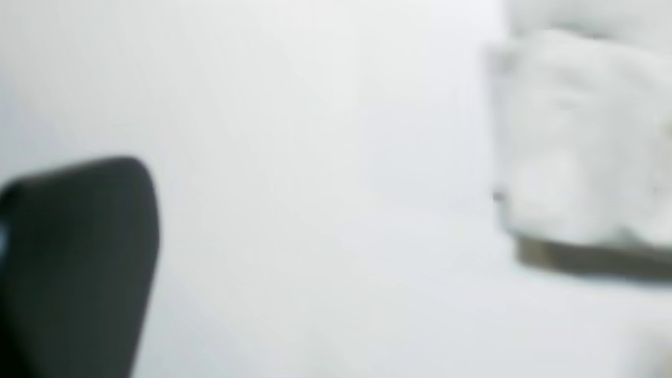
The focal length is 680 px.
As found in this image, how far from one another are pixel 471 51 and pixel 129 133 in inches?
5.49

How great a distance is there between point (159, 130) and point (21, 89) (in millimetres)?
70

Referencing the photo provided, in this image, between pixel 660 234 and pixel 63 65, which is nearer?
pixel 660 234

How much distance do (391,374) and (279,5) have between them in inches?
5.43

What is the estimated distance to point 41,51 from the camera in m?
0.298

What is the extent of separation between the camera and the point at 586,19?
0.206 m

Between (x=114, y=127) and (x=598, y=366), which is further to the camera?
(x=114, y=127)

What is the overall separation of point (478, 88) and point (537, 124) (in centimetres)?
2.5

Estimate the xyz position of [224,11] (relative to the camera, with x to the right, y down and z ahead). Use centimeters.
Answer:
(-3.9, -6.4, 26.2)

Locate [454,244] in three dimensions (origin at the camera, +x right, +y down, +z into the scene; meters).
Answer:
(0.041, 0.019, 0.229)

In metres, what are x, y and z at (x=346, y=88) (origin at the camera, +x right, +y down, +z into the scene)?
(0.004, -0.035, 0.243)

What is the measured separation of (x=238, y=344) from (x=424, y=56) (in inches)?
5.10

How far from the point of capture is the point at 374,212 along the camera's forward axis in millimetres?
240

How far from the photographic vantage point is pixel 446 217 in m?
0.230

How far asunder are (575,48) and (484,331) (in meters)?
0.097

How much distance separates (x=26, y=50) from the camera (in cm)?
30.2

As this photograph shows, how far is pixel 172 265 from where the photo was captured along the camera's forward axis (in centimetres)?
27.7

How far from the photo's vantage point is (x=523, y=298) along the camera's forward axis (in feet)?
0.721

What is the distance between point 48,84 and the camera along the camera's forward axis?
29.8 cm

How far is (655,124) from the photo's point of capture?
19.8cm

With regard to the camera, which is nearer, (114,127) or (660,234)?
(660,234)
